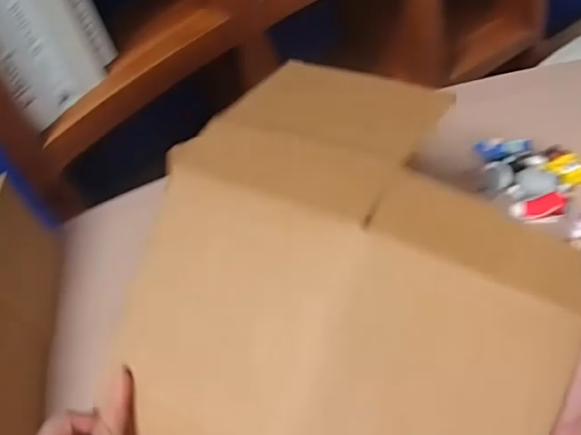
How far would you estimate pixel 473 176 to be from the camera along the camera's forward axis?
573 millimetres

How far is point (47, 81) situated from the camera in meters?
0.72

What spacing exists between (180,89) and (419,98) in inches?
20.29

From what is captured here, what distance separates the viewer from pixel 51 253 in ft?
2.08

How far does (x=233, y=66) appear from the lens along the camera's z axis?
0.85m

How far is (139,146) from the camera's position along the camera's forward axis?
2.676ft

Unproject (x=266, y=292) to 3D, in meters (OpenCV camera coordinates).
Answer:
(-0.014, 0.043, 0.315)

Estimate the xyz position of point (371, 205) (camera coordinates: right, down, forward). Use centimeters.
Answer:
(4.6, -0.7, 31.2)

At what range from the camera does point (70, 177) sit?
0.77 metres

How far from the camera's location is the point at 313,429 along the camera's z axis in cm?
28.5

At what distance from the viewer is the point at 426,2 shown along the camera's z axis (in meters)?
0.97

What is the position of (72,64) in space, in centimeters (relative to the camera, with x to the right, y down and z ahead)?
(-32.6, -22.8, 73.6)

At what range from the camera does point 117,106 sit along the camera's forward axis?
2.517 feet
